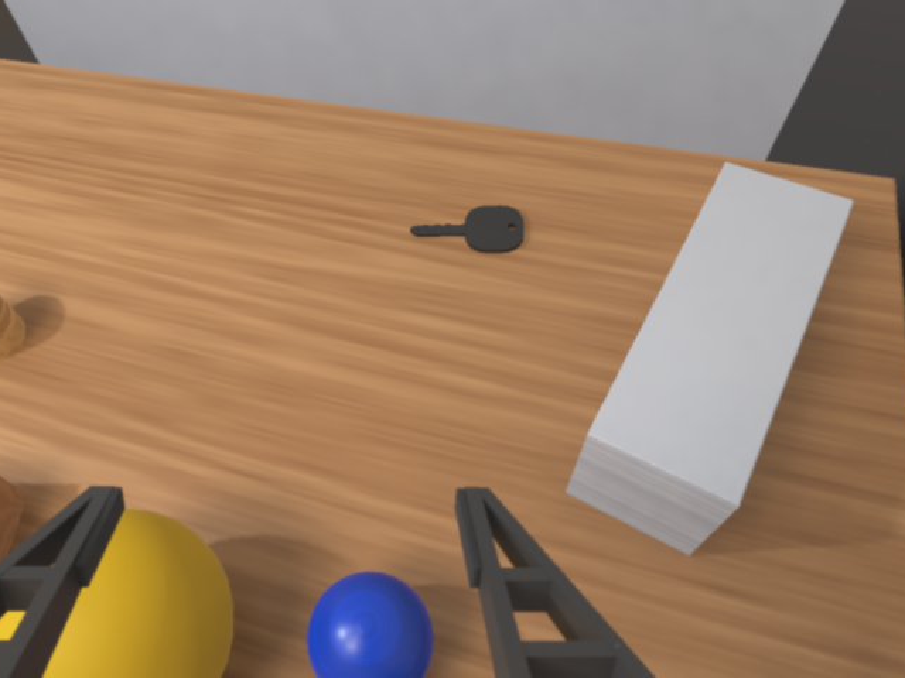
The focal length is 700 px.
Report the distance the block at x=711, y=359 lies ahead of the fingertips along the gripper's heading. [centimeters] 10.4
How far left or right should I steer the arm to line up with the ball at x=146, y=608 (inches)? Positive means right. -1.8
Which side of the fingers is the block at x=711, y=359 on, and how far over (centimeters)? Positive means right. 12.5
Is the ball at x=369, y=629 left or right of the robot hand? right
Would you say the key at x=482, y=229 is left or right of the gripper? right
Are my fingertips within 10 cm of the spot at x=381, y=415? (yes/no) No
